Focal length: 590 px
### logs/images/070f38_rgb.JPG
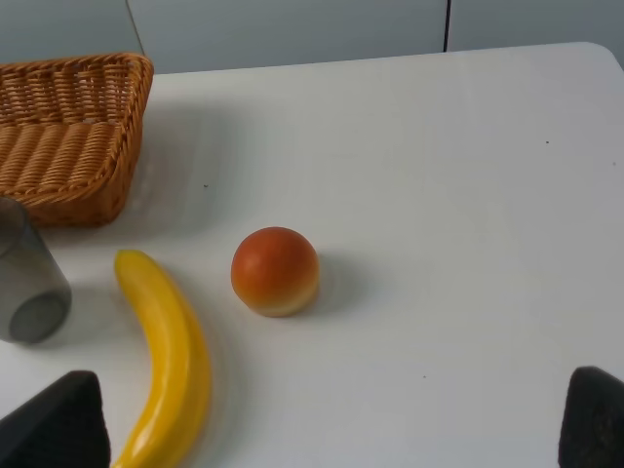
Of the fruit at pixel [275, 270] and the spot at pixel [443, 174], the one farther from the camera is the spot at pixel [443, 174].
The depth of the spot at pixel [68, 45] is 93 centimetres.
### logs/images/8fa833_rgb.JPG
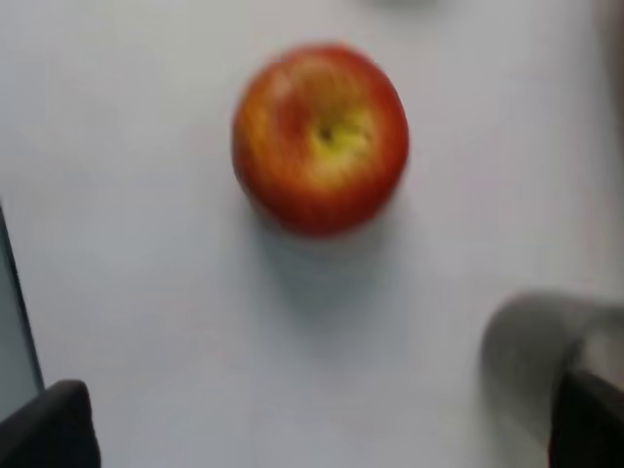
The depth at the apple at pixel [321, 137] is 25 centimetres.
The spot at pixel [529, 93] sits 31 centimetres from the camera.
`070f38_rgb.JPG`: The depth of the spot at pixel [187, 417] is 37 centimetres.
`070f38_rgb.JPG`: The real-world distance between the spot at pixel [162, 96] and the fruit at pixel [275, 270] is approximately 31 centimetres.
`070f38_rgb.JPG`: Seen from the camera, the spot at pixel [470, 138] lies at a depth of 56 centimetres.
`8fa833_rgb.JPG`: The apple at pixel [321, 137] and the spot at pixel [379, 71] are 4 centimetres apart.
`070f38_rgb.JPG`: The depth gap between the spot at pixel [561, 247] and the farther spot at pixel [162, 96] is 17 centimetres.
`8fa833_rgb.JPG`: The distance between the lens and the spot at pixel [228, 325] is 31 centimetres.
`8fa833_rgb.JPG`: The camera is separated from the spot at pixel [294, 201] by 25 centimetres.
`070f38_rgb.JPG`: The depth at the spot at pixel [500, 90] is 61 centimetres.
